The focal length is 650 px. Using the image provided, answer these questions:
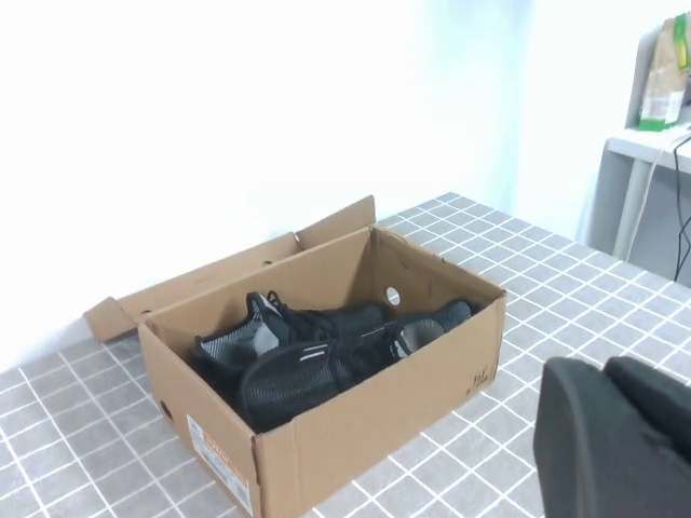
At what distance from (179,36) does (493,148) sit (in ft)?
1.983

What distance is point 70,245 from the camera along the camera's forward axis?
73.1 cm

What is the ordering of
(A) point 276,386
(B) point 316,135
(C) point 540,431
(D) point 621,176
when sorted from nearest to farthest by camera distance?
1. (C) point 540,431
2. (A) point 276,386
3. (B) point 316,135
4. (D) point 621,176

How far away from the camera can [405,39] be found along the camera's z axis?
899mm

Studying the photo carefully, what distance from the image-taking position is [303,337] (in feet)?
2.174

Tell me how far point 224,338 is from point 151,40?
1.058ft

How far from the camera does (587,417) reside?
0.091 metres

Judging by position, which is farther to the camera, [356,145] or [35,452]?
[356,145]

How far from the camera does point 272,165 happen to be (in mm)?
854

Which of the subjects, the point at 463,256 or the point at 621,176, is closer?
the point at 463,256

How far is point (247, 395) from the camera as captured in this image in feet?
1.938

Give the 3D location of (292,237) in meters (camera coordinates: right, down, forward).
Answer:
(-0.069, -0.042, 0.914)

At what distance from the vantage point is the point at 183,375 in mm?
576

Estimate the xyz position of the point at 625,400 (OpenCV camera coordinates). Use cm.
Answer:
(4.1, 1.9, 9.6)

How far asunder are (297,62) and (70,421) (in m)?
0.491

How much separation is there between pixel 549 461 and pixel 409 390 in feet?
1.616

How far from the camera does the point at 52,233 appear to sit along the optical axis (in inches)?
28.07

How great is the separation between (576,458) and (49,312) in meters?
0.760

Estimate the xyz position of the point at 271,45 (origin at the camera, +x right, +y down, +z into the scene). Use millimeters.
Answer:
(-83, -264, 778)

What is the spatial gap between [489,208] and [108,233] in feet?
1.955

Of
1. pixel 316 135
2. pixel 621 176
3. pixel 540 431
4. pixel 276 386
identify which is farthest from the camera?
pixel 621 176

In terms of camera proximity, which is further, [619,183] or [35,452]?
[619,183]

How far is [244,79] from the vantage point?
0.775 m
